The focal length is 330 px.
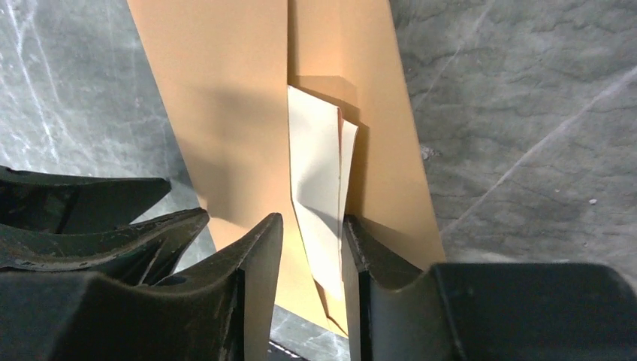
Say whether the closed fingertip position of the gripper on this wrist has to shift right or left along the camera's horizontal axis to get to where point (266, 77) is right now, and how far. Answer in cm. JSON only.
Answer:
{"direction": "left", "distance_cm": 1.9}

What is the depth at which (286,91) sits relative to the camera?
0.135 m

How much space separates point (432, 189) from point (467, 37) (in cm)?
5.8

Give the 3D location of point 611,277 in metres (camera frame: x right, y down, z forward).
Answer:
(0.030, 0.010, 0.034)

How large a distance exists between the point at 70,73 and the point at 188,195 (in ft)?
0.354

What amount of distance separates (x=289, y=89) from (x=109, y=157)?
18.8cm

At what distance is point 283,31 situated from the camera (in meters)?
0.123

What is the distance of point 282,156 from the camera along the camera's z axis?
0.154 metres

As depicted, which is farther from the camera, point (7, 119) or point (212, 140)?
point (7, 119)

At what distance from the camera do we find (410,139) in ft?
0.403

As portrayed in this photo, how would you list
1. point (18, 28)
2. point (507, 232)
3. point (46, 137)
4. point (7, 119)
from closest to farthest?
point (507, 232) < point (18, 28) < point (46, 137) < point (7, 119)

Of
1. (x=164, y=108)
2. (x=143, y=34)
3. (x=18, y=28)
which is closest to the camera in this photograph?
(x=143, y=34)

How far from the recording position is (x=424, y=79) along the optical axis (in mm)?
110

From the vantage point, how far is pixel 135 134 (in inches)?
8.33

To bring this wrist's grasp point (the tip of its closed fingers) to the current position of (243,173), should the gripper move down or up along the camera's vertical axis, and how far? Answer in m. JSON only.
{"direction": "up", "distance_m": 0.022}

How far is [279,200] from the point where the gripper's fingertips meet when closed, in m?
0.030

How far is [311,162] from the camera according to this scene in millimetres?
144

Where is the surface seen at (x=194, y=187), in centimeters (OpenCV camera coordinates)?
(-8.4, 0.6, 21.1)

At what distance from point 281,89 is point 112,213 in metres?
0.137

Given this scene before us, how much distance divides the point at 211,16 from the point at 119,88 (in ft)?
0.312

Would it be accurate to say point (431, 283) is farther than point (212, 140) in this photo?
No

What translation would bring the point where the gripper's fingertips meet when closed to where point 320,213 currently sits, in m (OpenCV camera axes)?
(0.004, -0.002, 0.008)

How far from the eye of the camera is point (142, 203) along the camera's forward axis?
0.687 feet

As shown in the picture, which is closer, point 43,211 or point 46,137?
point 43,211

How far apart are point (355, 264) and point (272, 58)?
0.087 m

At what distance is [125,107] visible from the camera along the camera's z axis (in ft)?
0.656

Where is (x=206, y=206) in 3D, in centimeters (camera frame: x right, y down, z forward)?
(-7.8, 1.8, 21.5)
